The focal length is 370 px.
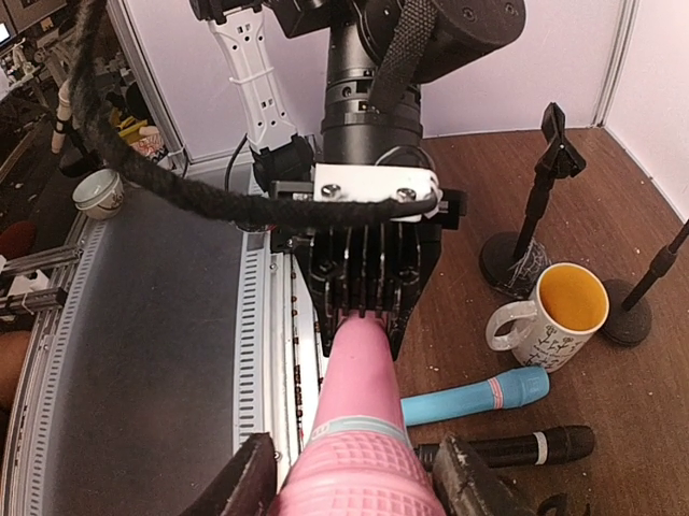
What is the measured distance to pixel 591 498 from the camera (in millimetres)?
291

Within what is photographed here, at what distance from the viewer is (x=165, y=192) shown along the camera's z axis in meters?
0.065

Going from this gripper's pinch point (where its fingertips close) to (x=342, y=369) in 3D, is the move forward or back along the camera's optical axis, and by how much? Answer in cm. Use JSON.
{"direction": "forward", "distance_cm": 4.9}

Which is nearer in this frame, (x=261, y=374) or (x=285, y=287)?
(x=261, y=374)

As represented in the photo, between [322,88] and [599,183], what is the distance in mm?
577

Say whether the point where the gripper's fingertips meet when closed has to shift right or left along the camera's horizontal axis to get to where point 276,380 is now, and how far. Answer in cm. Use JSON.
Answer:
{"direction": "left", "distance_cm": 9.4}

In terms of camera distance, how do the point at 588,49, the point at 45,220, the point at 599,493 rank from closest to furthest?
the point at 599,493
the point at 588,49
the point at 45,220

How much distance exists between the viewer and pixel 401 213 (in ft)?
0.368

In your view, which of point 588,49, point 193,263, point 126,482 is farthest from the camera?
point 588,49

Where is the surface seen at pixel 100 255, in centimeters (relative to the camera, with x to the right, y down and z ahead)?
(-49.2, 0.0, 60.6)

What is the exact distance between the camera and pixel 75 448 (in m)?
0.376

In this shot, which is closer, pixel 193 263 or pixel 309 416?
pixel 309 416

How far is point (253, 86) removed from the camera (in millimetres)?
416

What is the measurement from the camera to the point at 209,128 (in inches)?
27.41

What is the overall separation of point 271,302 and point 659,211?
0.736 meters

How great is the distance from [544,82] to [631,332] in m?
0.578

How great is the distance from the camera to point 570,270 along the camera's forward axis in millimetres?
358

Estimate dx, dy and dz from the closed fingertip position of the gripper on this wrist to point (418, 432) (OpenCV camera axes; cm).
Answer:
(7.6, 14.7, 28.6)

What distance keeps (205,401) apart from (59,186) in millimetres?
2867

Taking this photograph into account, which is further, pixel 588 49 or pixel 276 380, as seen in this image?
pixel 588 49

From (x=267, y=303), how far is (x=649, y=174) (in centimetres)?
81.9

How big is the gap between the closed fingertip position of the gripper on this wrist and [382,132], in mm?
144

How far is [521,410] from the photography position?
14.78 inches

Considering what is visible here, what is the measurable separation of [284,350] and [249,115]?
312 millimetres

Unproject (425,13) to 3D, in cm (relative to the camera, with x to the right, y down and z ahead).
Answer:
(2.7, -8.8, 11.0)

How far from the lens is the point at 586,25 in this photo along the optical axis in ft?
1.855

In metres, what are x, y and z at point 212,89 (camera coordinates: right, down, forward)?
(-0.269, -0.325, 0.631)
